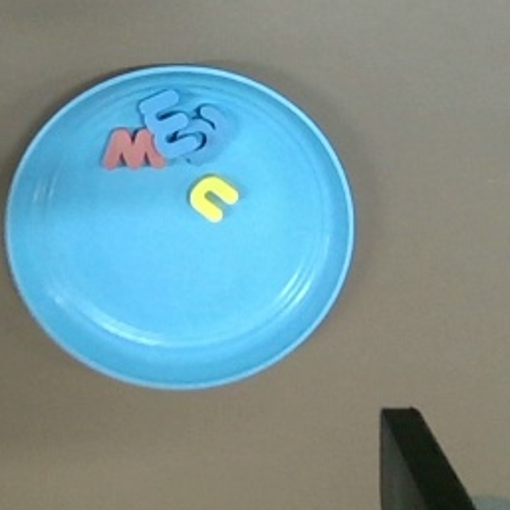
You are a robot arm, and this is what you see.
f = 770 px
How far back from the lens is the blue plate seen at (183,268)? -> Approx. 0.468 m
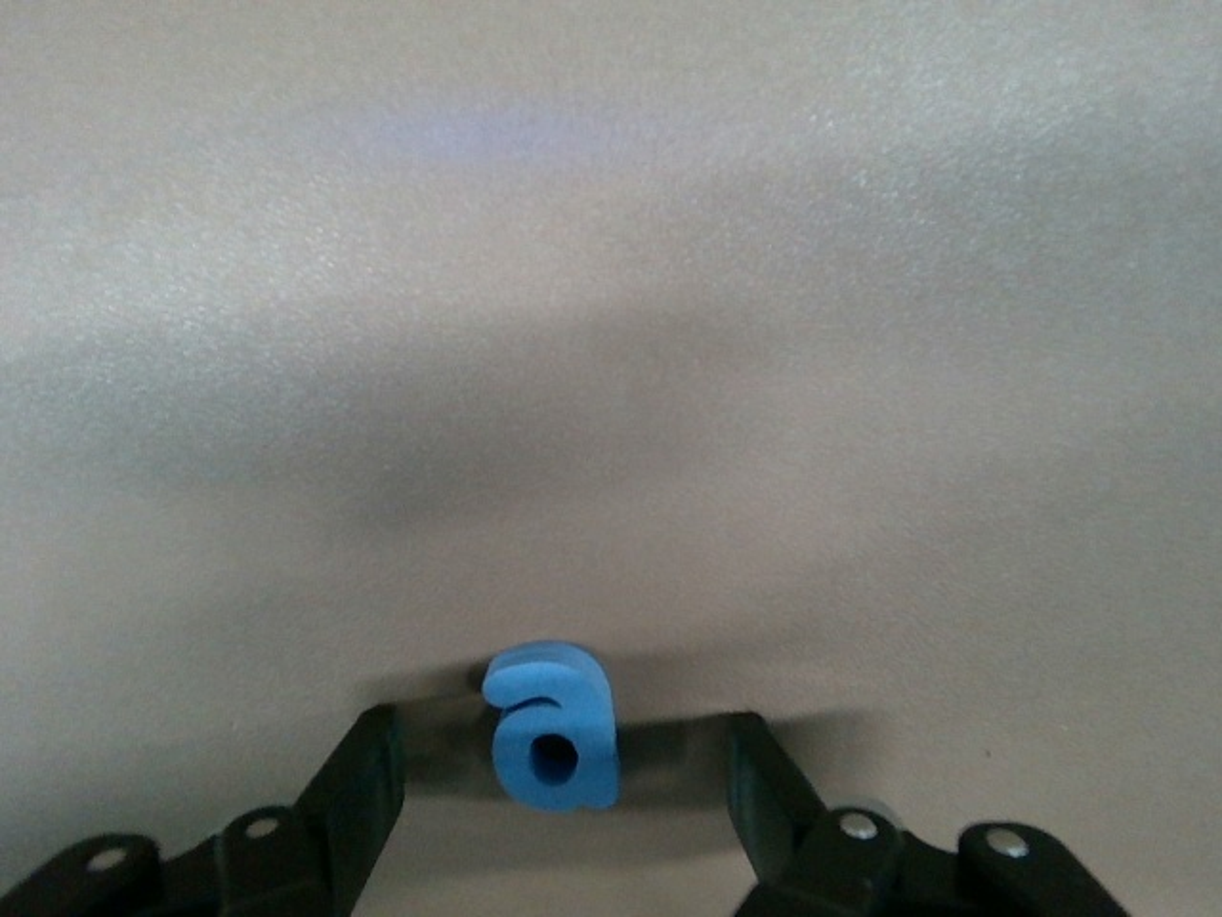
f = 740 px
How far back from the lens is the small blue letter seen at (554,744)? -> Approx. 0.148 m
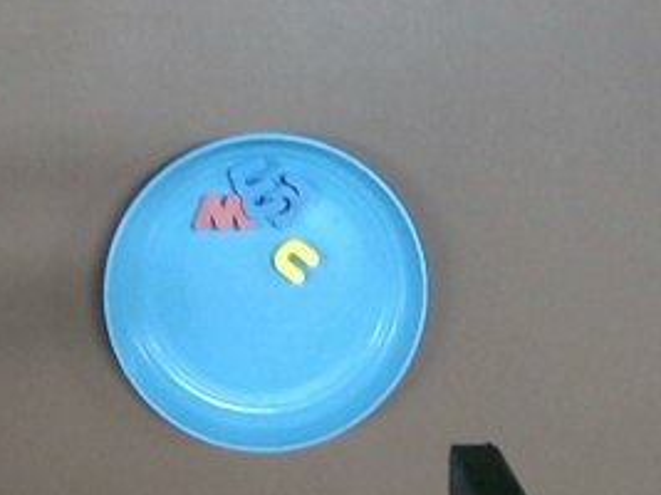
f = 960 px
How far back from the lens is the blue plate seen at (263,263)? -> Approx. 0.603 m
